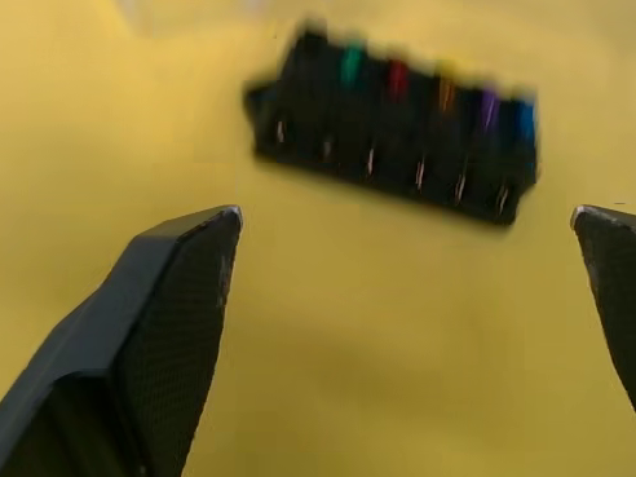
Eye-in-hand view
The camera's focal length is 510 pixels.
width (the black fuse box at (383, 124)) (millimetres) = 55
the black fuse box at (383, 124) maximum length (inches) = 4.8
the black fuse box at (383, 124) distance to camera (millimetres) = 201
